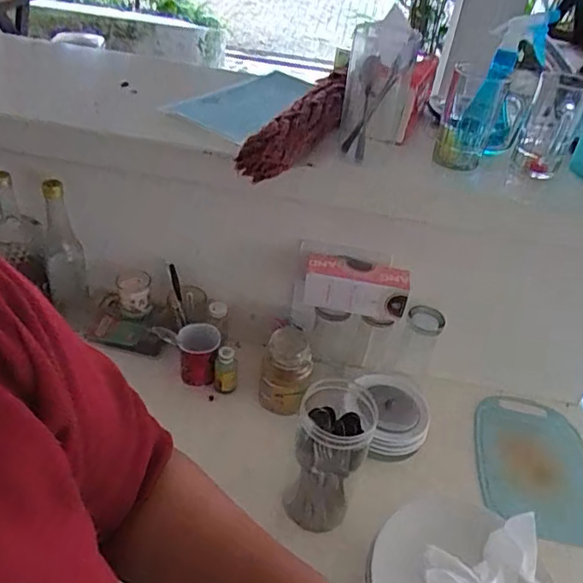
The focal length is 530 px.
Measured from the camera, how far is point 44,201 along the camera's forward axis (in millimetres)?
789

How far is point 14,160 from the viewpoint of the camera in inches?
30.43

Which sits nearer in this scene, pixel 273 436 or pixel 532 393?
pixel 273 436

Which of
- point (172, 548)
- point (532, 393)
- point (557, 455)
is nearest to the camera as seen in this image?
point (172, 548)

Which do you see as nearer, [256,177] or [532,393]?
[256,177]

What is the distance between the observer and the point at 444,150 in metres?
0.725

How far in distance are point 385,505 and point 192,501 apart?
1.456 feet

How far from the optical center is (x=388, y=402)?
0.787 m

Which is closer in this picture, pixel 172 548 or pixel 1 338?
pixel 1 338

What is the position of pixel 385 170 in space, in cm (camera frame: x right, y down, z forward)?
(12.8, -16.4, 71.3)

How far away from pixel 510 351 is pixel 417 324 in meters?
0.212

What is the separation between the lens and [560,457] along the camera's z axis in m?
0.812

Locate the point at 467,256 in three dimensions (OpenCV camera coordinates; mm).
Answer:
(251, -51, 752)

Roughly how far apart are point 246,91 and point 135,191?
253 mm

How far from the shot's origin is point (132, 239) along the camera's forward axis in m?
0.826

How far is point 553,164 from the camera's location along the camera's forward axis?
2.432 feet

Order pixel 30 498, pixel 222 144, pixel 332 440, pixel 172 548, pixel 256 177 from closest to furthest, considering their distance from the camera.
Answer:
pixel 30 498 < pixel 172 548 < pixel 332 440 < pixel 256 177 < pixel 222 144

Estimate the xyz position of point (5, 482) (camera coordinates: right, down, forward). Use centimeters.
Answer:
(-11.7, 7.8, 21.5)

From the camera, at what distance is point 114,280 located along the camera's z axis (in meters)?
0.855

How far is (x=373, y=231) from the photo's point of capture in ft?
2.455

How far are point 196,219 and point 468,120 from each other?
43.0 centimetres

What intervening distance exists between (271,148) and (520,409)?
614 millimetres

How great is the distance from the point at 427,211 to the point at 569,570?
1.690ft
